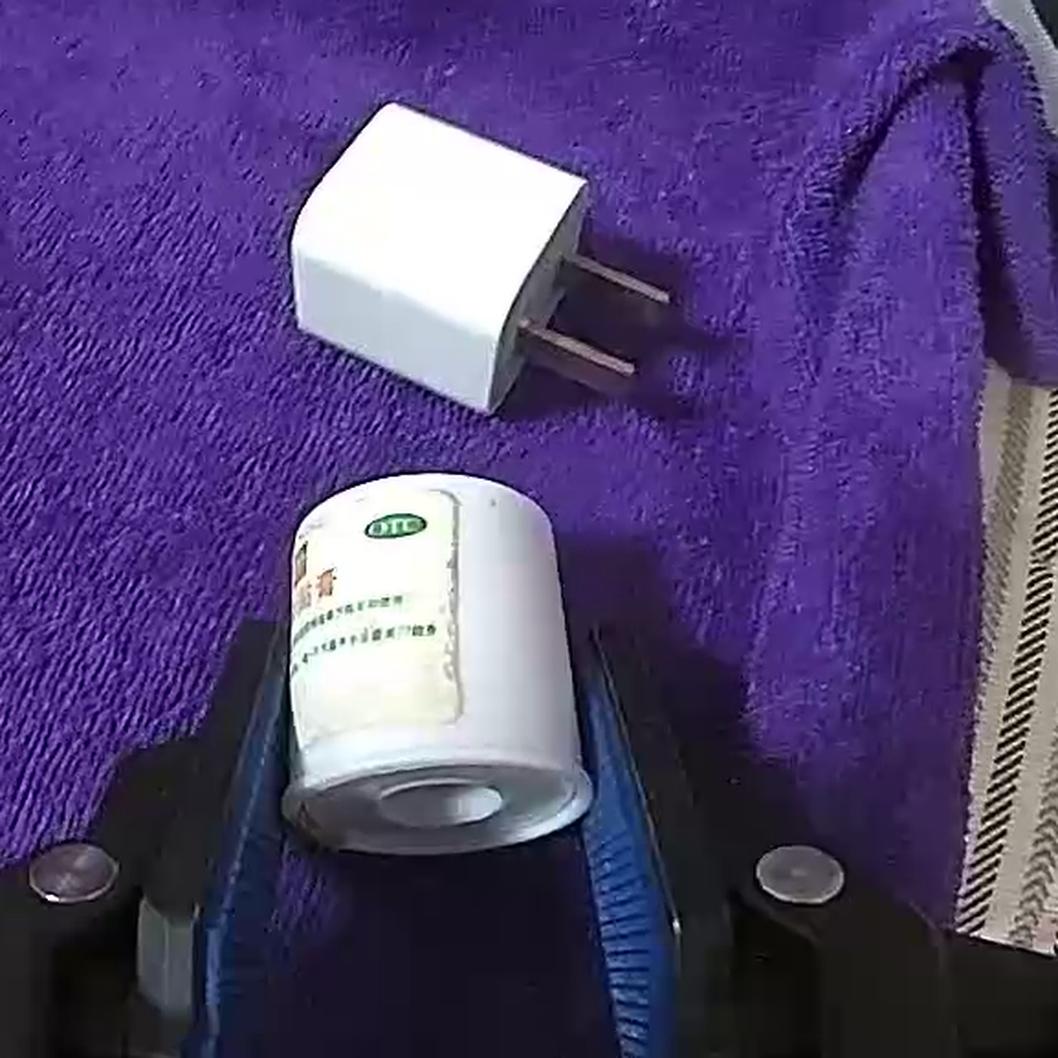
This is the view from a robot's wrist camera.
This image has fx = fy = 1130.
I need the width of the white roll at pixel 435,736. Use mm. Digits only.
27

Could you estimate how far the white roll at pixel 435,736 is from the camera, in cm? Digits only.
9.6

